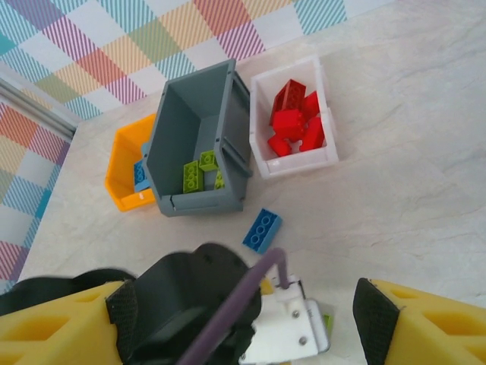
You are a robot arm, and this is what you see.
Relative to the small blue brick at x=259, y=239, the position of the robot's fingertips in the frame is lower.
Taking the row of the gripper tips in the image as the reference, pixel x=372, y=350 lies below it.
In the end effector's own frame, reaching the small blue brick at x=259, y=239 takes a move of 2.6cm right, 19.5cm down and 29.1cm forward.
